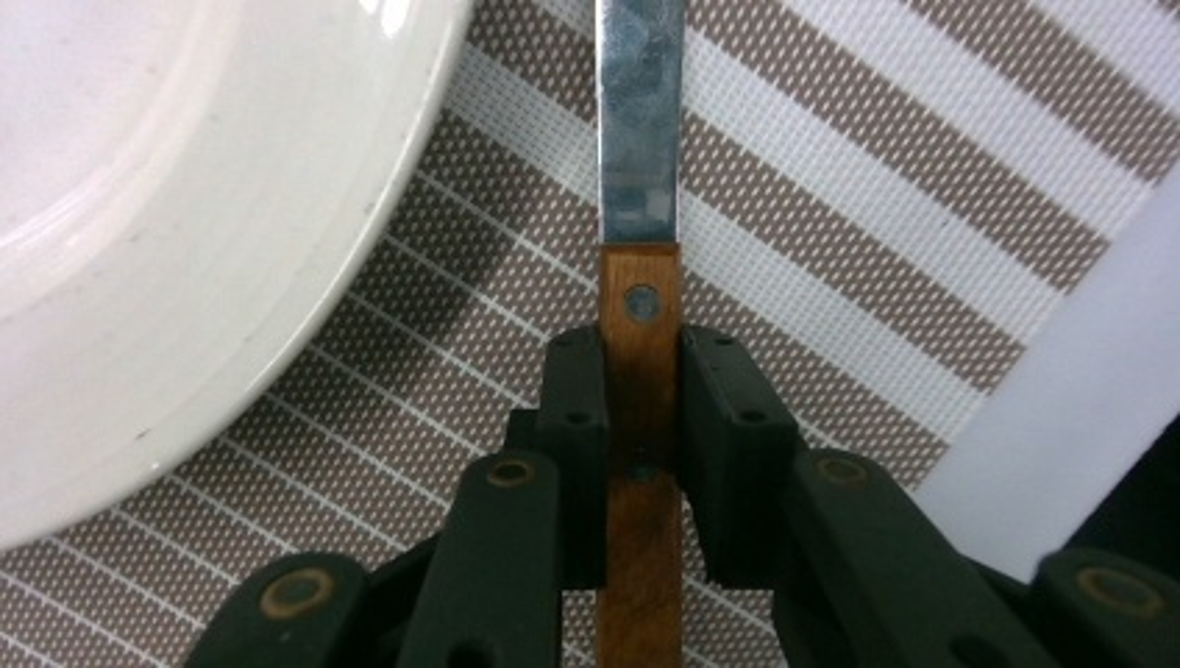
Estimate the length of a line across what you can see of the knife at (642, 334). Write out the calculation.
Actual size ≈ 1.1 cm
Opposite edges: (602, 334), (677, 334)
Size in the image = 677 − 602 = 75 px
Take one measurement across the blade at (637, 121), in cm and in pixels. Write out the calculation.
Actual size ≈ 1.2 cm
Opposite edges: (599, 121), (677, 121)
Size in the image = 677 − 599 = 78 px
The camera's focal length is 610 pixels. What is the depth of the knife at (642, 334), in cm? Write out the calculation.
Depth = focal length × actual size / size in the image = 610 × 1.1 / 75 = 8.9 cm
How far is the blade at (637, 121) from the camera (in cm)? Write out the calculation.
Depth = focal length × actual size / size in the image = 610 × 1.2 / 78 = 9.4 cm
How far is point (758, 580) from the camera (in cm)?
7.6
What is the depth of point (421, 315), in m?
0.116
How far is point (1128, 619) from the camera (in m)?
0.051
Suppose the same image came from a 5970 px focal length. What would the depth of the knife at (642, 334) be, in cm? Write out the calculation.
Depth = focal length × actual size / size in the image = 5970 × 1.1 / 75 = 87.6 cm
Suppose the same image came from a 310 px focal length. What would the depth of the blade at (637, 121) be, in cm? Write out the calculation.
Depth = focal length × actual size / size in the image = 310 × 1.2 / 78 = 4.8 cm
